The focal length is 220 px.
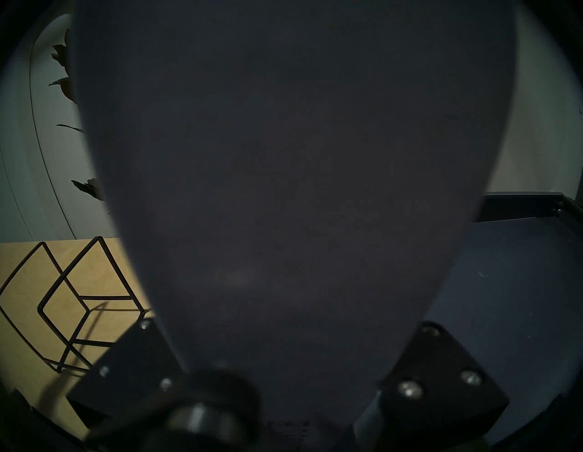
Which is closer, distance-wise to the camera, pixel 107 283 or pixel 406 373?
pixel 406 373

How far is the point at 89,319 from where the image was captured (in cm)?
28.8

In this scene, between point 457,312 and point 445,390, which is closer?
point 445,390

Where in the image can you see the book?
[284,157]

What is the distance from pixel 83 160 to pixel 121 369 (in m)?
2.114

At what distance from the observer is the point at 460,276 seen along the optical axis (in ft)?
0.811

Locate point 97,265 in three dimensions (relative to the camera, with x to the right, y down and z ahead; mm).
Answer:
(-393, 81, 402)

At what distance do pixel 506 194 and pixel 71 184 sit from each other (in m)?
2.500

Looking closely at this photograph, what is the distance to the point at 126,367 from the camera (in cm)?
5.7

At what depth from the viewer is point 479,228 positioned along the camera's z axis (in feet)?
1.064

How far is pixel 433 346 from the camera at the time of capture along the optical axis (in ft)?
0.208

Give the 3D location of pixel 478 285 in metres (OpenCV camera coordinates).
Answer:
(0.228, 0.072, 0.232)

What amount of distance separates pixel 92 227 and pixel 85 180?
0.471 meters

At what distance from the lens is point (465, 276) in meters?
0.247

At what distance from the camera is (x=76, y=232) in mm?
1799

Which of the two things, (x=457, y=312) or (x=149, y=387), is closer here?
(x=149, y=387)

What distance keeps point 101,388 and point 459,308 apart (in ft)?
0.956

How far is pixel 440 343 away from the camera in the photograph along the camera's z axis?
0.064 m
